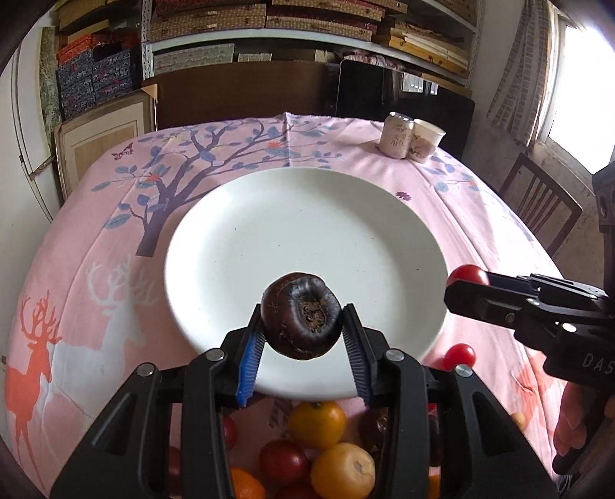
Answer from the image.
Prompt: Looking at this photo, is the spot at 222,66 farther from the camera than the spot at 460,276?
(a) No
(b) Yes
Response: b

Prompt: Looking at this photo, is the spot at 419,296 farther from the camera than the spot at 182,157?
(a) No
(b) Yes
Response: a

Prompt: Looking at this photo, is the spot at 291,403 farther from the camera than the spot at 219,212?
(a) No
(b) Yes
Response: a

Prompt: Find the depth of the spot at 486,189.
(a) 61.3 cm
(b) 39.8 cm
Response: b

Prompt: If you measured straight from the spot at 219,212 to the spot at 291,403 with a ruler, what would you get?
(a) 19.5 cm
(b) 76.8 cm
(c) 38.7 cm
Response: a

